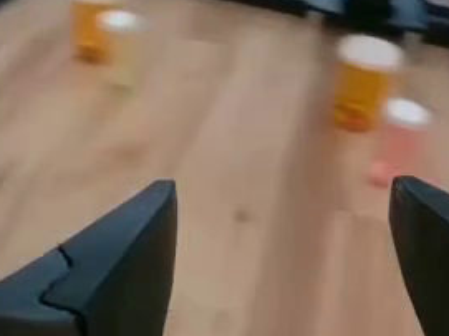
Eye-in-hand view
Operator: Suppose the smaller pale bottle at x=120, y=22 slid a tiny bit right within the picture. Would its on-screen distance from the pink bottle at x=406, y=118 grow?
Robot: No.
Operator: Which of the smaller pale bottle at x=120, y=22 or the pink bottle at x=406, y=118 could be slid left, as the camera sees it, without getting any closer to the other?
Robot: The smaller pale bottle.
